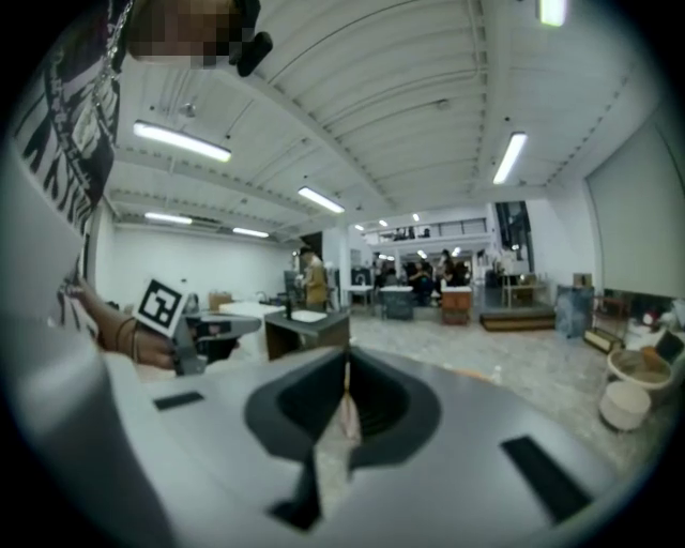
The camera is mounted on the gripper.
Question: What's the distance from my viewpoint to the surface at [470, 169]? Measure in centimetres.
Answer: 217.0 centimetres

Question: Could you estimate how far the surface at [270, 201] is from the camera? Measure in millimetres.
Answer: 3101 millimetres

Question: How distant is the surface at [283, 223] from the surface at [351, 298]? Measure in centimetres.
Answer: 336.9 centimetres

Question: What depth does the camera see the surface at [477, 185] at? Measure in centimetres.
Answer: 251.4 centimetres

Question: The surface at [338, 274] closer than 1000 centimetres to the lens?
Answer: yes

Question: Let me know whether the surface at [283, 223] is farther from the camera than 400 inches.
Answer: no

